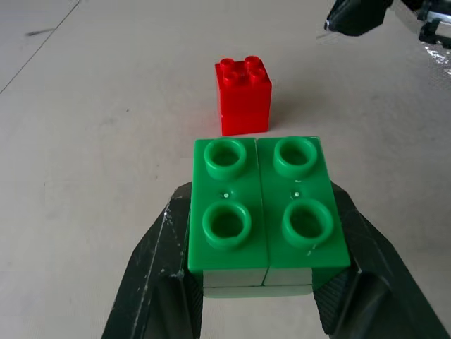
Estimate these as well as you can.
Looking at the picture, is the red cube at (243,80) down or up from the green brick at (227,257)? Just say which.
up
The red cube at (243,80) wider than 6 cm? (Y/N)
N
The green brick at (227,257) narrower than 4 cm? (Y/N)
Y
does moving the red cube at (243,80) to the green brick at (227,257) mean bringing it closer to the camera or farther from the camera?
closer
